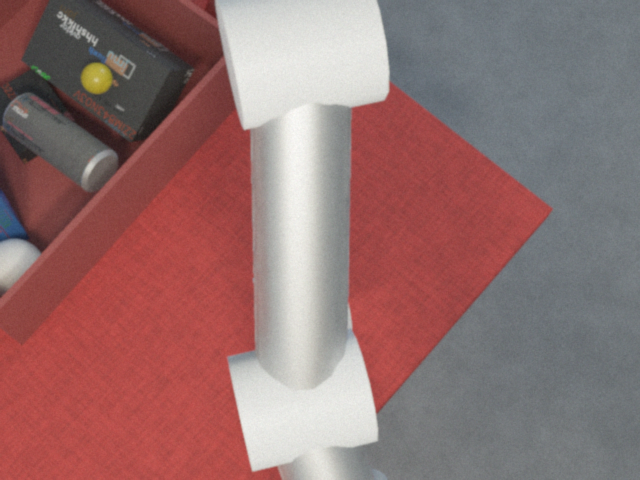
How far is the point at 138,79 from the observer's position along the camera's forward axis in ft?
3.866

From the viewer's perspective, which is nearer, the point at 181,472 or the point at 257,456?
the point at 257,456

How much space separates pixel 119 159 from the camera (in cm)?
124.1

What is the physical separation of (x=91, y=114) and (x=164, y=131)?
17.2 centimetres

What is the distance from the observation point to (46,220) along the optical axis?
1213 mm

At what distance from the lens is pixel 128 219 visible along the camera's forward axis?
120.0 cm

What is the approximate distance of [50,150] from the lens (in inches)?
45.20

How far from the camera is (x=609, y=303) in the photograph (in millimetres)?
1897

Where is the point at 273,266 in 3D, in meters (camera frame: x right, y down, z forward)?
(-0.027, 0.015, 0.606)

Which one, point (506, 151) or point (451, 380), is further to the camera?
point (506, 151)

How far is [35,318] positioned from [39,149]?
18.5 cm

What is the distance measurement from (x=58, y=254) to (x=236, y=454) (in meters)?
0.284

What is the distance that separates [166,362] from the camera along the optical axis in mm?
1164

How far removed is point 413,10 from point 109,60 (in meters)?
1.028

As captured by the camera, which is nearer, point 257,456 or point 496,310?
point 257,456

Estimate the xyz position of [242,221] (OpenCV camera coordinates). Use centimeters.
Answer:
(-9.0, -2.1, 122.1)

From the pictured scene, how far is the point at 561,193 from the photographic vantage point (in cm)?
196.6
